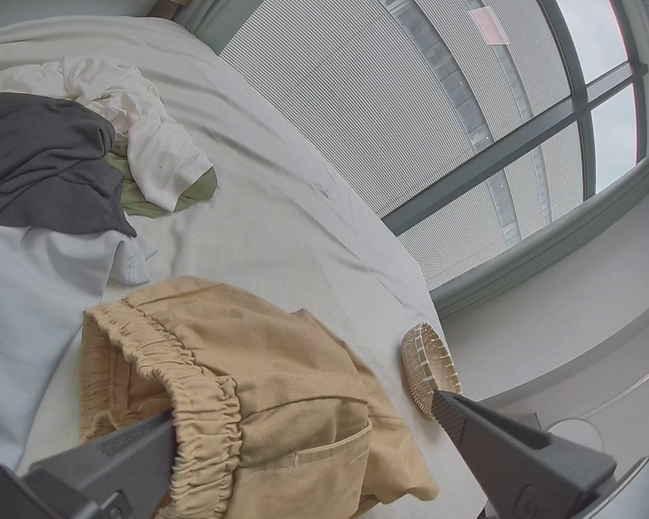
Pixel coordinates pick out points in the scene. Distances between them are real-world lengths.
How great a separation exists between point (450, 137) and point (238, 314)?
148.3 cm

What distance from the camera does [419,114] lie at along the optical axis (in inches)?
43.25

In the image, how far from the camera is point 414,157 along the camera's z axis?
49.59 inches

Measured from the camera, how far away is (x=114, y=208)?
178mm

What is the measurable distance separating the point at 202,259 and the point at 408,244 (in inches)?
57.68

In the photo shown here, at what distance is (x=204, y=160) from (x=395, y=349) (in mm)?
561

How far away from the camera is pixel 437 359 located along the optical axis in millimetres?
648

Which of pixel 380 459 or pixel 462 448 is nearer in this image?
pixel 462 448

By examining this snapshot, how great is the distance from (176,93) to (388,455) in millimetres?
686

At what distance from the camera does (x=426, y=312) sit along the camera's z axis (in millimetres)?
1044

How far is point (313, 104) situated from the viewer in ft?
3.46

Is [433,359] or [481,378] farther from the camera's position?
[481,378]

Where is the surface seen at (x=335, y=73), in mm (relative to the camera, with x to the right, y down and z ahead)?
(59, -889, 962)

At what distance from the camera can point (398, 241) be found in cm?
142.4

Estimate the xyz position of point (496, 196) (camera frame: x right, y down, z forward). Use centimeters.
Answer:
(110.4, -42.3, 130.8)

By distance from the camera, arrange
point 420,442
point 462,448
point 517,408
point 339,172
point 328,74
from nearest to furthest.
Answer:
point 462,448 → point 420,442 → point 328,74 → point 339,172 → point 517,408

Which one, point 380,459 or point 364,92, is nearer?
point 380,459

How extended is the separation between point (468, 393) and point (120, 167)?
2144 mm

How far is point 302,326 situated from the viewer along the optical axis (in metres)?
0.18

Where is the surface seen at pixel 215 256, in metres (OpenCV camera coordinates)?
(-0.139, -0.006, 0.283)

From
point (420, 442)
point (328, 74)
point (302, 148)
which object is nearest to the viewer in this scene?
point (420, 442)

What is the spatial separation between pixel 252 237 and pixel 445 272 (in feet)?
5.64

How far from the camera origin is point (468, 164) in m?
1.26
